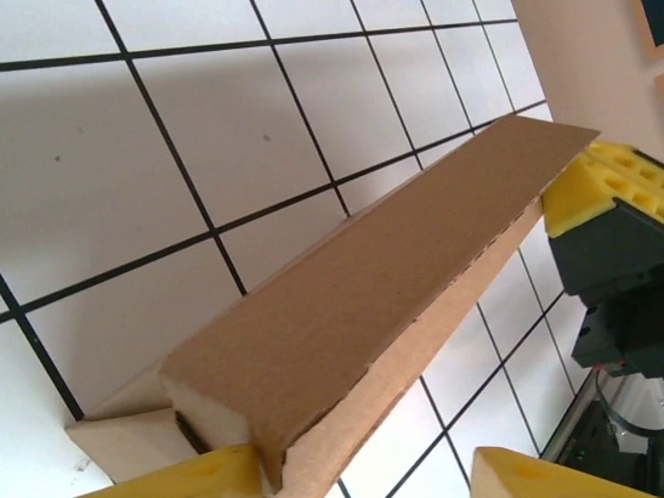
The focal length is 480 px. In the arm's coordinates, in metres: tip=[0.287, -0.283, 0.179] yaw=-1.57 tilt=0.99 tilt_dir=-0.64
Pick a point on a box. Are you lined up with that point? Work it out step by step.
Box: at (298, 371)
Spot straight below the gripper: (111, 444)
Gap right in the picture ≈ -0.014 m, ignoring height (the point only appears right of the landing spot because of the viewpoint)
Gap up in the picture ≈ 0.018 m
Picture right, in the arm's axes = (cos(yaw), sin(yaw)) = (cos(-1.57), sin(-1.57)) = (0.001, -1.000)
Picture up, in the arm's axes = (-sin(yaw), cos(yaw)) = (1.000, 0.001)
Move = gap right × picture right + gap up × picture up = -0.014 × (0.001, -1.000) + 0.018 × (1.000, 0.001) = (0.018, 0.014) m
Target = tip + move = (0.287, -0.283) + (0.018, 0.014) = (0.305, -0.269) m
Distance to move = √(0.018² + 0.014²) = 0.023 m
Lined up (within 0.02 m)? 0.023 ≥ 0.02, so no
